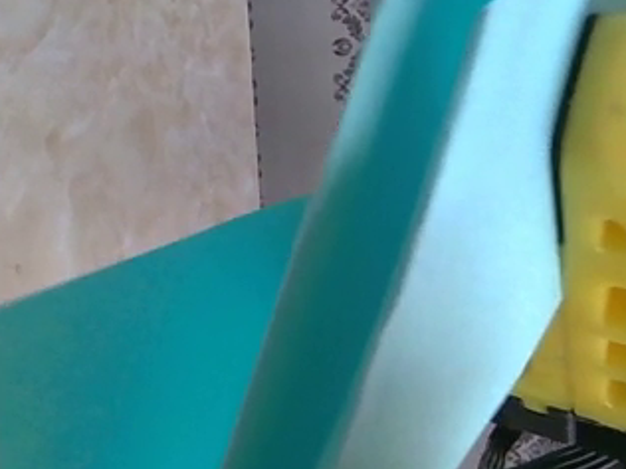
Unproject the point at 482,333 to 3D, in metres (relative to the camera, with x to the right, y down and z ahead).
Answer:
(0.016, 0.010, 0.078)

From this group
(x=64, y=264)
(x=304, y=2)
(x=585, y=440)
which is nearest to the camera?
(x=585, y=440)

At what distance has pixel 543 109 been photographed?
2.88 inches

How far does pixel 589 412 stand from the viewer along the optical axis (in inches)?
4.45

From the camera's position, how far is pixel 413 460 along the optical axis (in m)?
0.075

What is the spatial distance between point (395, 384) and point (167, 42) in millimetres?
386

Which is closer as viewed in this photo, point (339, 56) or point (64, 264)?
point (64, 264)

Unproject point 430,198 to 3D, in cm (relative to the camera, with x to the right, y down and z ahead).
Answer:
(0.9, -0.3, 6.4)

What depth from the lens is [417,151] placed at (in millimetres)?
64

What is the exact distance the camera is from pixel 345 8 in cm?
60.0

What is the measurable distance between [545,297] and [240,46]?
0.472 meters

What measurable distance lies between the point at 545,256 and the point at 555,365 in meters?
0.029

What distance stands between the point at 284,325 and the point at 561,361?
5.5 centimetres

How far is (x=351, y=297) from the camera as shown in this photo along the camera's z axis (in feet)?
0.216

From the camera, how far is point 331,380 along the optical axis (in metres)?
0.067

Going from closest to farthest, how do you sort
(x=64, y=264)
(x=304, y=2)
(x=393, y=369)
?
(x=393, y=369) → (x=64, y=264) → (x=304, y=2)

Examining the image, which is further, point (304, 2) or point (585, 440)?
point (304, 2)

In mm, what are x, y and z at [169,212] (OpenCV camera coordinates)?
(-80, -12, 430)

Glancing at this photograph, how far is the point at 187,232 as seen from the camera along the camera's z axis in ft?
1.488

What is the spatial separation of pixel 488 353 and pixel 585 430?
0.062m

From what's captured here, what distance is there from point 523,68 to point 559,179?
1.6 cm

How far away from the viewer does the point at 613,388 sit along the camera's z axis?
0.352ft
